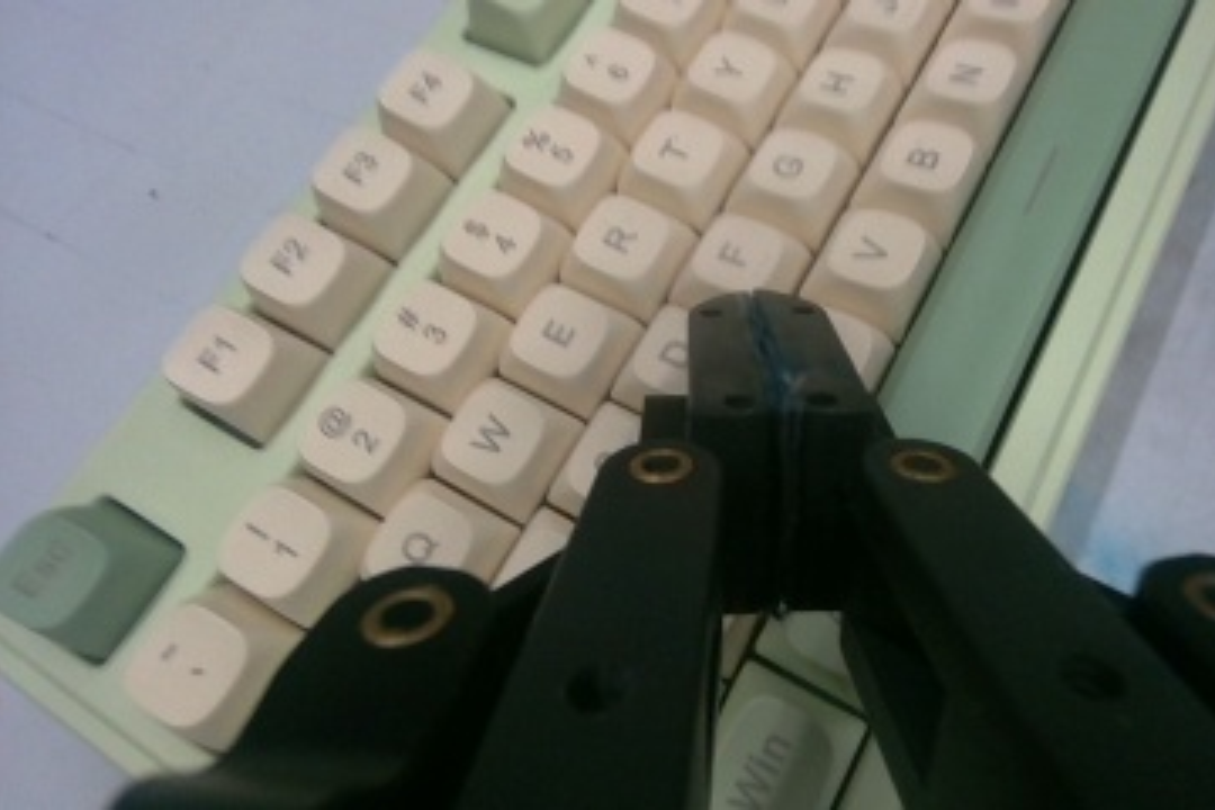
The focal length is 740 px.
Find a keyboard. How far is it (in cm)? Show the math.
Position in the image: (555, 254)
Opposite edges: (91, 452), (1205, 126)
Size in the image = sqrt((1205 - 91)**2 + (452 - 126)**2) = 1161 px
True size ~ 19.5 cm
Depth = focal length * true size / size in the image = 740 * 19.5 / 1161 = 12.4 cm
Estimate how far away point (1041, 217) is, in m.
0.111
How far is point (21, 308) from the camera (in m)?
0.178
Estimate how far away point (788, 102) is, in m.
0.126
